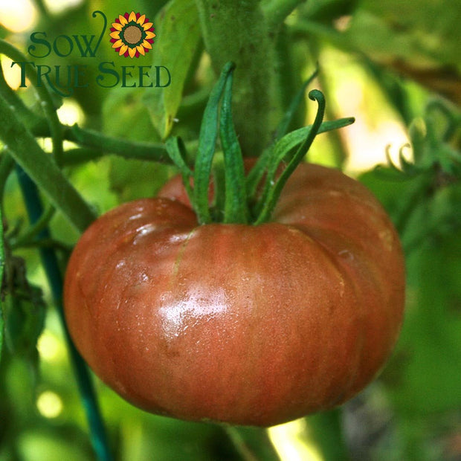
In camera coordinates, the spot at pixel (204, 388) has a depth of 11.7 inches.
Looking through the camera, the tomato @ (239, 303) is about 11.6 inches away.
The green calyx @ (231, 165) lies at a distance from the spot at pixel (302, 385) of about 2.6 inches.
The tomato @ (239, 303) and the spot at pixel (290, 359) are 0.8 inches apart.
